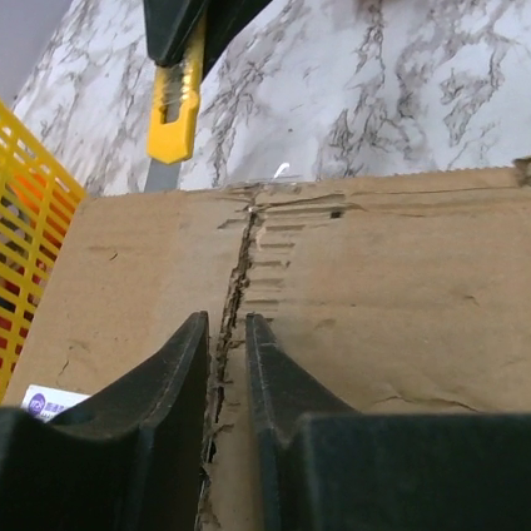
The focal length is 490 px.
Operator: If the gripper's lateral error is its position minus the white label at 41,401's, with leftward positive in the camera view, is that error negative or positive?
Robot: negative
Operator: If this photo were rotated 360 degrees, which side would the white label at 41,401 be on, right or left?
Robot: left
